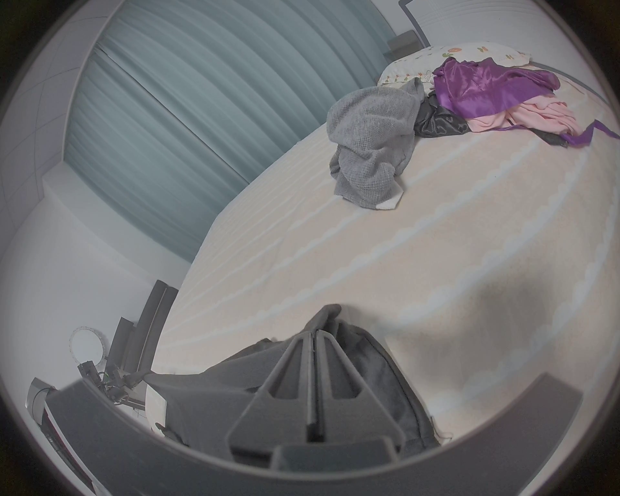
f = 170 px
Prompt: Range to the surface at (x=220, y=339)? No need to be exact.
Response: Approximately 276 millimeters

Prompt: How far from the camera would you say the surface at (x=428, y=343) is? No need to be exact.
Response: Approximately 105 millimeters

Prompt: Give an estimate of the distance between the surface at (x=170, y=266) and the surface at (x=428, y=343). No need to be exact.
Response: Approximately 2590 millimeters

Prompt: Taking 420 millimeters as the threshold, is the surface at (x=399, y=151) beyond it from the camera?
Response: No

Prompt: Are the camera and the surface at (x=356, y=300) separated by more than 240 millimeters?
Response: No

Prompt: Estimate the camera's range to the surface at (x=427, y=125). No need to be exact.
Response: Approximately 219 millimeters

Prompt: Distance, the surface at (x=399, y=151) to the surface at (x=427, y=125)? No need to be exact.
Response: Approximately 88 millimeters

